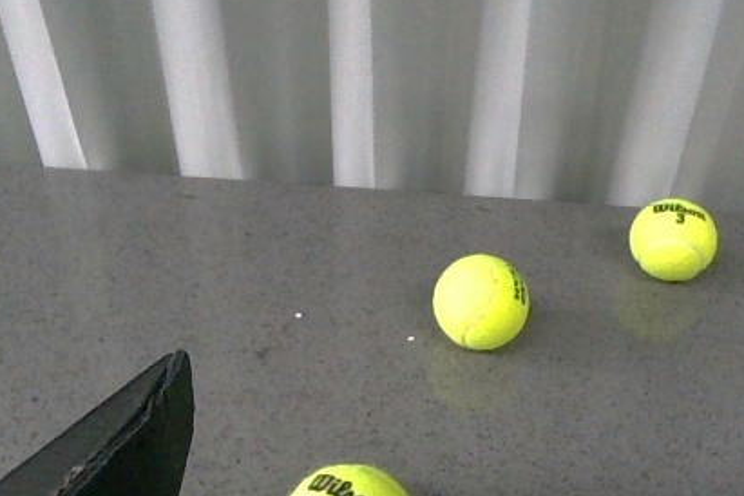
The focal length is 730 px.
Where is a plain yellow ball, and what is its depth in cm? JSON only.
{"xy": [672, 234], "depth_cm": 57.9}
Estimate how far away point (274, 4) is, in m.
0.652
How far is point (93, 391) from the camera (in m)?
0.465
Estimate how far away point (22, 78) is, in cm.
68.4
